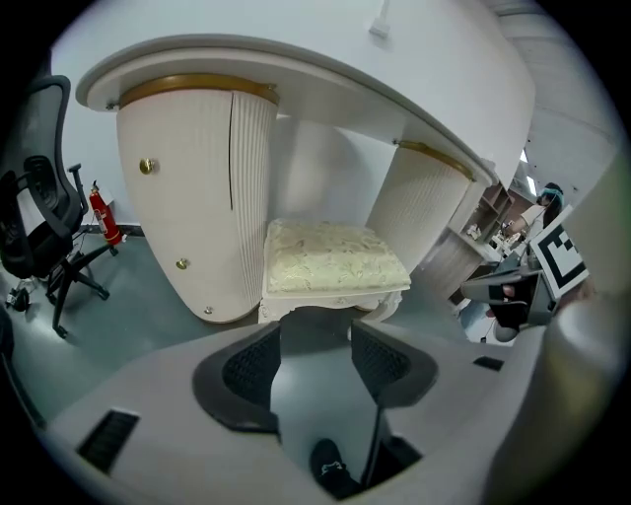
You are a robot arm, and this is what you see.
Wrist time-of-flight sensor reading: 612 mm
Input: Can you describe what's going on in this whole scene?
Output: A fisheye view shows a cream vanity-style desk with fluted, curved sides and gold trim, with a patterned padded seat tucked beneath it. An office chair and a fire extinguisher stand to the left on a grey-green floor. In the background on the right, a person is near a cluttered work area, and a black and white marker board is visible.
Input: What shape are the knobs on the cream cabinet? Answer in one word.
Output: Round
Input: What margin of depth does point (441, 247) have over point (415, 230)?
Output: 19.9 in
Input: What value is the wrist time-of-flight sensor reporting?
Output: The wrist time-of-flight sensor is reporting 612 mm.
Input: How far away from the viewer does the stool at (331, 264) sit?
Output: 11.6 in
